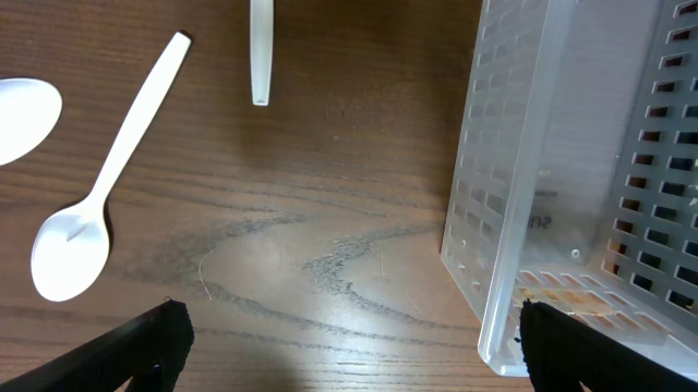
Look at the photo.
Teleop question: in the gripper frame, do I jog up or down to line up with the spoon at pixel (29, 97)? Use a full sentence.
For pointing at the spoon at pixel (29, 97), the required vertical shift in the tool frame is up.
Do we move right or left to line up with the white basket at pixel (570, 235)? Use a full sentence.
Measured against the claw, the white basket lies right.
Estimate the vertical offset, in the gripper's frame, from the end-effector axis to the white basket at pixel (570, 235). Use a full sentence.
The TCP, moving up or down in the tool frame to center on the white basket at pixel (570, 235), needs to go 1.9 inches down.
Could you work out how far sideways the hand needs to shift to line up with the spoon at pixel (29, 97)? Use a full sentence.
The side-to-side move that centers the gripper on the spoon at pixel (29, 97) is 6.4 inches left.
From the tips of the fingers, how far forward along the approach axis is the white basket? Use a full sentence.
In the gripper's forward direction, the gap from the tips to the white basket measures 4.7 inches.
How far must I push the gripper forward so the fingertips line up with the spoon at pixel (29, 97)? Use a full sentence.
In the gripper's forward direction, the gap from the tips to the spoon at pixel (29, 97) measures 4.3 inches.
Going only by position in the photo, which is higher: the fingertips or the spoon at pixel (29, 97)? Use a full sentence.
In the photo, the spoon at pixel (29, 97) appears higher than the fingertips.
